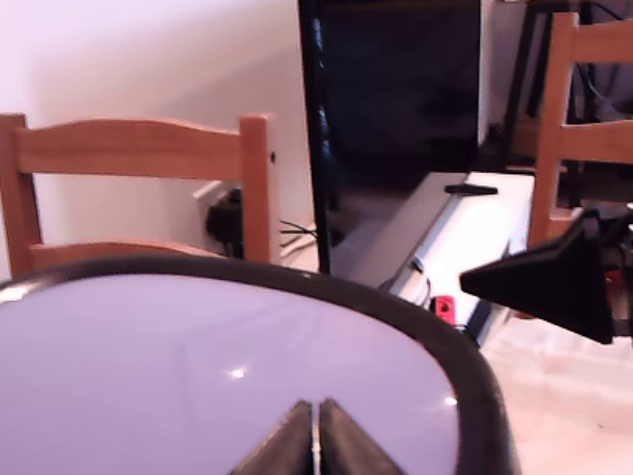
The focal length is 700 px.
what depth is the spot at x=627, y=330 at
0.380 meters.
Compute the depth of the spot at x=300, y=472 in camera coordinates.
0.103 meters.
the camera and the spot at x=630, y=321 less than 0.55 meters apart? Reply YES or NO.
YES.
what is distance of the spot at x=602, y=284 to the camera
0.389 meters.
